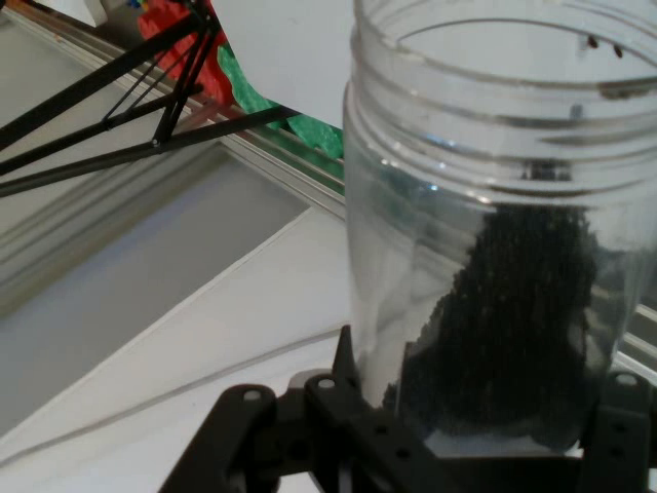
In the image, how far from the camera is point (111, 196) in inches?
38.47

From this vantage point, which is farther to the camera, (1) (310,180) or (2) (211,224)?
(2) (211,224)

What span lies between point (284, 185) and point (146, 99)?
483 millimetres

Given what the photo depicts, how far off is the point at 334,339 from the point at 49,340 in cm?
42.1

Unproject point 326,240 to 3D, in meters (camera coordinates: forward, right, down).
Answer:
(0.796, -0.002, -0.008)

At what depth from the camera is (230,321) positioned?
75.4 cm

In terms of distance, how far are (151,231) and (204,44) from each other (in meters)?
0.297

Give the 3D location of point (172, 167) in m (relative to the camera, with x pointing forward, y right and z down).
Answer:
(1.006, -0.251, -0.128)

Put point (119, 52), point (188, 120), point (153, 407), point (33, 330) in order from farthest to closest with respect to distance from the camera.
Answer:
point (119, 52) → point (188, 120) → point (33, 330) → point (153, 407)

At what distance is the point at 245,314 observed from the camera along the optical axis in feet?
2.471

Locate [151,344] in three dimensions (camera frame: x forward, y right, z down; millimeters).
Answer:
(772, -219, 121)

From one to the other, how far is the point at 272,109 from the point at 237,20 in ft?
0.372

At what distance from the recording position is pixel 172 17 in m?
0.998

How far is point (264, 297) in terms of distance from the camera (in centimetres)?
76.4

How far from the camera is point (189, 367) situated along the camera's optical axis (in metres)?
0.726

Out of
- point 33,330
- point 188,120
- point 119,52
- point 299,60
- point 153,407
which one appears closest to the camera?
point 299,60

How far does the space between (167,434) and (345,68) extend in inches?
16.70

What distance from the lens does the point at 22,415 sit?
76.8 cm

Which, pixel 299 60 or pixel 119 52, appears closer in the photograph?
pixel 299 60

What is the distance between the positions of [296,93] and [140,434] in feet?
1.322

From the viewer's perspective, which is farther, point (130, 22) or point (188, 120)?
point (130, 22)

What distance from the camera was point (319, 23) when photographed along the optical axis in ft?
1.676

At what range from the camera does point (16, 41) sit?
2.044 meters
